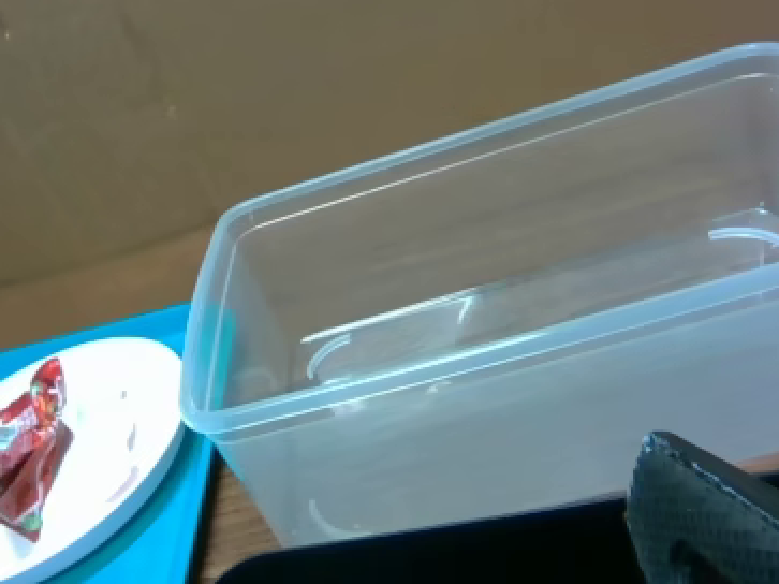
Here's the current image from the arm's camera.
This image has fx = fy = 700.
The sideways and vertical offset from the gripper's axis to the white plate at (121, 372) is 11 cm to the left and 21 cm down.
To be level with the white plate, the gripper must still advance 29 cm.
